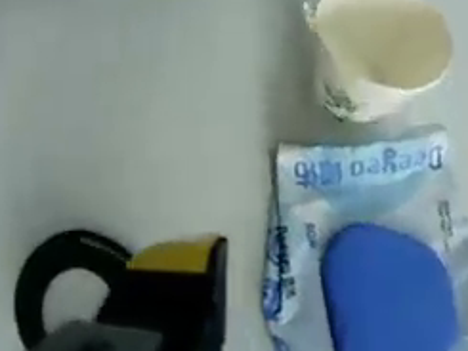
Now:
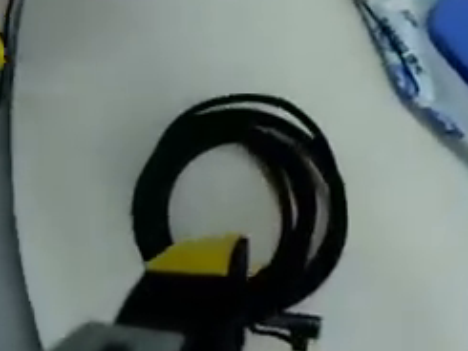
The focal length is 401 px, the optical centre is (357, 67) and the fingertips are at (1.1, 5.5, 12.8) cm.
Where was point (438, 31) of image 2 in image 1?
[329, 263]
